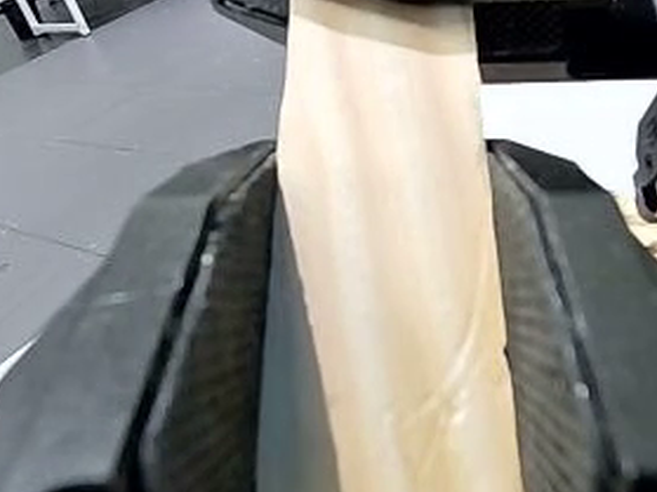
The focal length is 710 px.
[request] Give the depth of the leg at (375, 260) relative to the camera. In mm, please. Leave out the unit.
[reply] 86
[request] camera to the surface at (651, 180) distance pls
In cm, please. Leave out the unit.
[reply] 14.3
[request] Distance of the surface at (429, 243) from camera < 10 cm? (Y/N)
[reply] Y
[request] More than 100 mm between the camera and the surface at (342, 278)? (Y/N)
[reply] N
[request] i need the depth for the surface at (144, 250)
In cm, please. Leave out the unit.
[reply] 7.4
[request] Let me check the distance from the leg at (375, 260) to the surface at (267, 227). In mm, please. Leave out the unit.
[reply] 14
